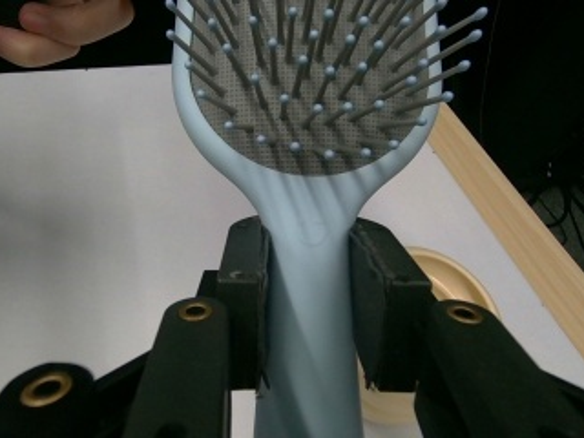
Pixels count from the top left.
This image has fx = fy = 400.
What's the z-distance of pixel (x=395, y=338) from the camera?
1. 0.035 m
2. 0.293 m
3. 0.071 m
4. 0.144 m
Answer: 3
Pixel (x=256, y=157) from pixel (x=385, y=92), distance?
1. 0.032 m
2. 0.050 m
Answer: 1
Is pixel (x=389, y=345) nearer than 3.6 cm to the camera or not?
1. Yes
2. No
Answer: 2
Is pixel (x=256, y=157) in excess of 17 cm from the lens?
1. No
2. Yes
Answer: 1
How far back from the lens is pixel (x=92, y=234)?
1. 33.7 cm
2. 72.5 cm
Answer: 1
